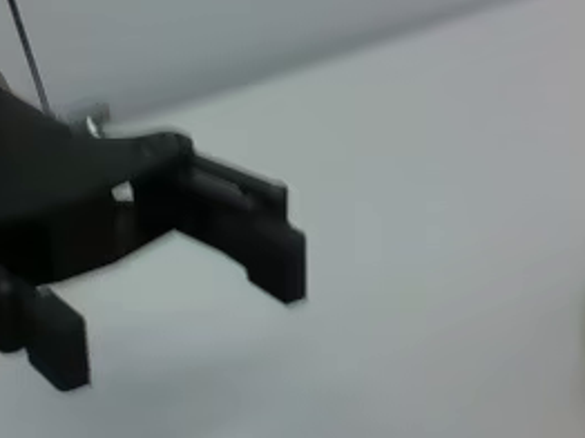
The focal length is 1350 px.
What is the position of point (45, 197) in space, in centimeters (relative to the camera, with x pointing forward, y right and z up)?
(37.3, -6.9, 0.6)

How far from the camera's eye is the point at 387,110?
2.565 ft

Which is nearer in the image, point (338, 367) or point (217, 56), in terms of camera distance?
point (338, 367)

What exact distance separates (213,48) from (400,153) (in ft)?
0.648

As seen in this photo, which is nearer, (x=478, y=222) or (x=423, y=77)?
(x=478, y=222)

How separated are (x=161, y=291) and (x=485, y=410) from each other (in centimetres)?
19.3

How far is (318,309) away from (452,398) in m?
0.096

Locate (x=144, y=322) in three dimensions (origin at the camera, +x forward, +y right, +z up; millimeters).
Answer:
(622, -68, -48)

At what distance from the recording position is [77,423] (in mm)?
558

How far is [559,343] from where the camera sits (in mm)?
538

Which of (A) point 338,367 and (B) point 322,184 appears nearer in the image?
(A) point 338,367

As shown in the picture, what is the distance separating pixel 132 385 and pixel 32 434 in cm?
4.8

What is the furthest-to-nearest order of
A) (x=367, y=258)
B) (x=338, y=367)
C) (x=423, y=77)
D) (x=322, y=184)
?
(x=423, y=77) > (x=322, y=184) > (x=367, y=258) > (x=338, y=367)

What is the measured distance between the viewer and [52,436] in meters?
0.553

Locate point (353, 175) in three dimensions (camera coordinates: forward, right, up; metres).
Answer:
(0.715, 0.032, 0.023)

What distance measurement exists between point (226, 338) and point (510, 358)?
0.126 metres

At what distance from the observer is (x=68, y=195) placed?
37.3cm

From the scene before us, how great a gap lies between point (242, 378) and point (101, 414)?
0.198 ft

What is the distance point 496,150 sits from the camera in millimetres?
705

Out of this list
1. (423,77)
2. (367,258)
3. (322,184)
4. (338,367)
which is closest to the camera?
(338,367)

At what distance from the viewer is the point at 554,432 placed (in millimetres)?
490

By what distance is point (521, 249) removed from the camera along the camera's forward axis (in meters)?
0.611

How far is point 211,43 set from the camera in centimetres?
87.4
